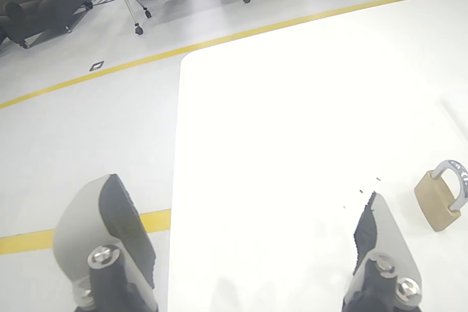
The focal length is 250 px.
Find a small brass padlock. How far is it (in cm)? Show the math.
Pixel: (439, 207)
Edge pixels: (430, 170), (459, 215)
Span in pixels = √((459 − 430)² + (215 − 170)²) = 54 px
True span ≈ 4.2 cm
Distance = focal length × true span ÷ span in pixels = 250 × 4.2 ÷ 54 = 19.4 cm
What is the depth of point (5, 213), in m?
1.360
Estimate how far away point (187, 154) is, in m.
0.319
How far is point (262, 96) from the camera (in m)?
0.353
